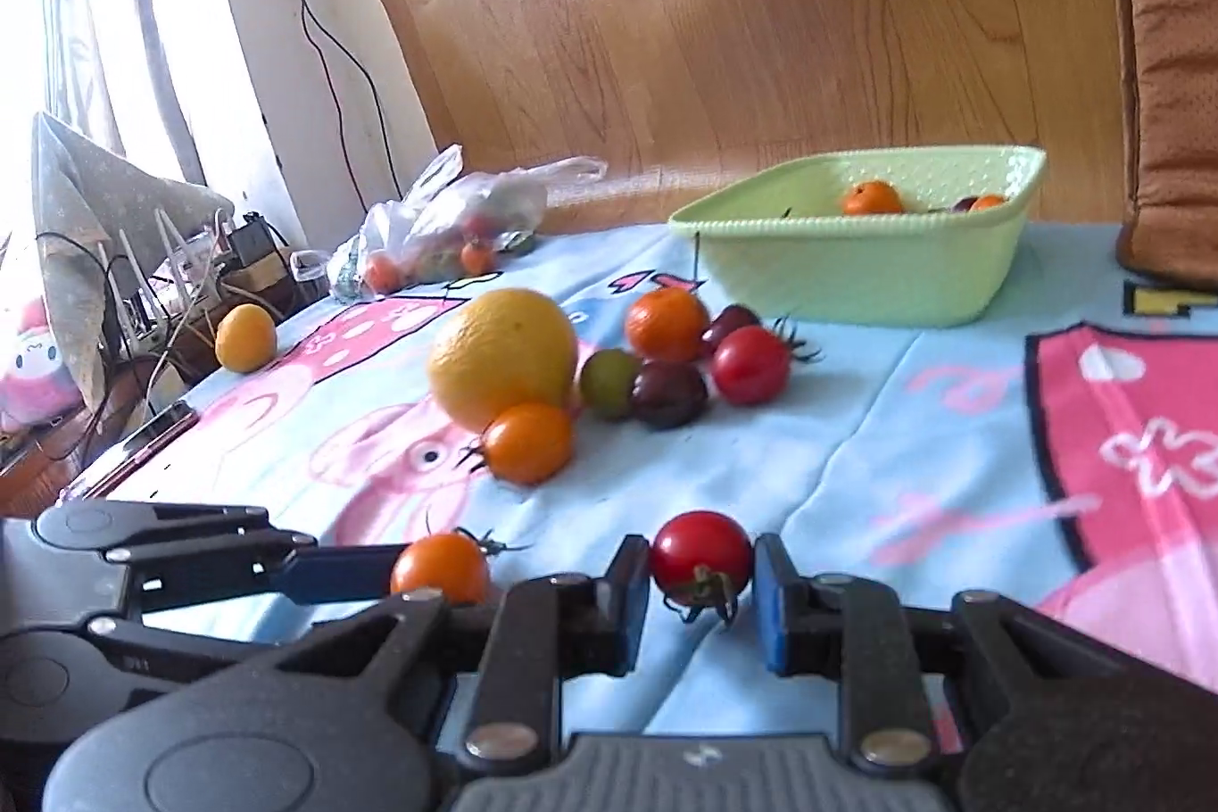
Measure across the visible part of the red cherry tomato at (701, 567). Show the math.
Real span: about 2.1 cm
Endpoints: (701, 510), (701, 610)
Apparent span = 610 - 510 = 100 px
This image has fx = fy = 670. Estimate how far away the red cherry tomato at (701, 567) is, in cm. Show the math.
Depth = focal length * real span / apparent span = 670 * 2.1 / 100 = 14.1 cm
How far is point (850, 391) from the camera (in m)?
0.25
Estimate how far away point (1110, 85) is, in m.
0.34
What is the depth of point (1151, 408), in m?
0.19
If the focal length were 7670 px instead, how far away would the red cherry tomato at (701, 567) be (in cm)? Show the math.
Depth = focal length * real span / apparent span = 7670 * 2.1 / 100 = 161.1 cm
